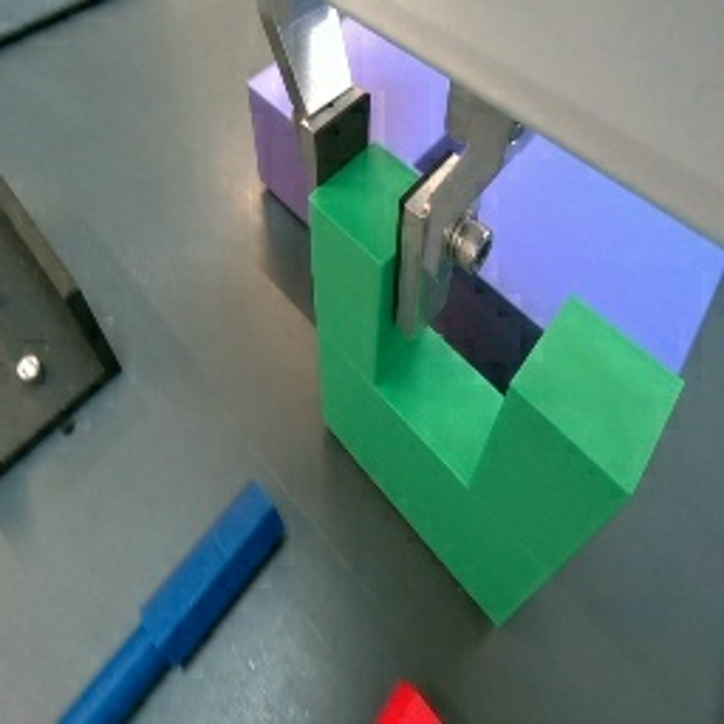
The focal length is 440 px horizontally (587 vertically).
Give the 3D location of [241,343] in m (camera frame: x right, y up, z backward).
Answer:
(-0.059, 0.007, -0.233)

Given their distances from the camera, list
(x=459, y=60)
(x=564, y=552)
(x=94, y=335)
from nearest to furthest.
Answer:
(x=459, y=60) < (x=564, y=552) < (x=94, y=335)

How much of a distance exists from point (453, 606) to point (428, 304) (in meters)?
0.10

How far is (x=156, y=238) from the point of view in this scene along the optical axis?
10.33 inches

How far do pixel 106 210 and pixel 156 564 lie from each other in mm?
174

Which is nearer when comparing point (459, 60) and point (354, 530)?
point (459, 60)

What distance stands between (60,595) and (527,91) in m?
0.21

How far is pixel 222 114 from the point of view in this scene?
316 mm

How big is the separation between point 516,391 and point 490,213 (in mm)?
114

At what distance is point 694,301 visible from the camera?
186 mm

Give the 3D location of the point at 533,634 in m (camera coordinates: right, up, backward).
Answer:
(0.073, -0.084, -0.178)

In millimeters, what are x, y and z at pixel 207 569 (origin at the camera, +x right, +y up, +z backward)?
(-55, -59, -165)

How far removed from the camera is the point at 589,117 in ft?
0.21

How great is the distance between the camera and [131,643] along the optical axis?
15.7 centimetres

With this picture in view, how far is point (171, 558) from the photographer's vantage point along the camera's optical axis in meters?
0.18

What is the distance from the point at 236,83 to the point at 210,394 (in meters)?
0.21

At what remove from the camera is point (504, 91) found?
2.86 inches

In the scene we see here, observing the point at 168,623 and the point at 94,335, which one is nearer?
the point at 168,623

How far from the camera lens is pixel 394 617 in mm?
179

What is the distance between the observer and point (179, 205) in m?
0.28

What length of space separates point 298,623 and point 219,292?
0.14 m

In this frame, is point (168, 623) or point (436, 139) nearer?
point (168, 623)

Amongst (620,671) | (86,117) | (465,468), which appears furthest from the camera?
(86,117)
